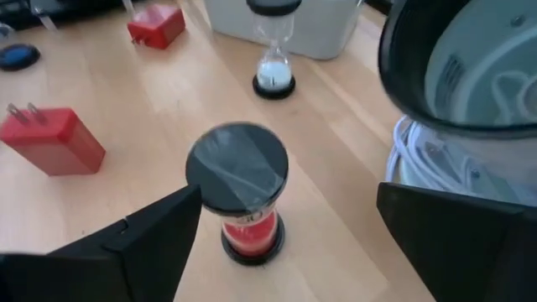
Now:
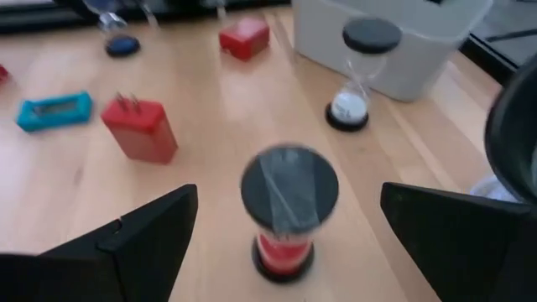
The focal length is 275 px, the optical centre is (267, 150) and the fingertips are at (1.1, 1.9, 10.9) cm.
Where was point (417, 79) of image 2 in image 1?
[331, 35]
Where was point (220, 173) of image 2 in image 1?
[159, 170]
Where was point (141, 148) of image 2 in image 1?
[58, 161]
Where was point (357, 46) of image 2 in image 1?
[263, 10]
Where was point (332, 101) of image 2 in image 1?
[257, 72]
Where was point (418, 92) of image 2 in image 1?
[336, 49]
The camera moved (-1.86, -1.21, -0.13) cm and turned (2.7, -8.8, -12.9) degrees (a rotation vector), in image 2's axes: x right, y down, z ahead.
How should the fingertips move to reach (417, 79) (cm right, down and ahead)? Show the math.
Same point in image 1: (331, 35)
Lens distortion: small, but there's too little parallax to triangulate reliably
Depth ~ 28.6 cm
Right of the camera ~ 15.8 cm
Down from the camera ~ -7.5 cm
Offset = (right, down, depth) - fingertips = (15.8, -7.5, 28.6) - (1.1, 1.9, 10.9) = (14.7, -9.4, 17.7) cm
Between the fingers? no
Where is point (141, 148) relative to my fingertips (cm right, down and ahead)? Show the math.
Same point in image 1: (58, 161)
Lens distortion: small, but there's too little parallax to triangulate reliably
Depth ~ 24.3 cm
Right of the camera = (x - centre x) * depth / focal length = (141 - 267) * 24.3 / 275 = -11.1 cm
Down from the camera = (y - centre y) * depth / focal length = (148 - 150) * 24.3 / 275 = -0.2 cm
Offset = (right, down, depth) - fingertips = (-11.1, -0.2, 24.3) - (1.1, 1.9, 10.9) = (-12.2, -2.1, 13.4) cm
Between the fingers? no
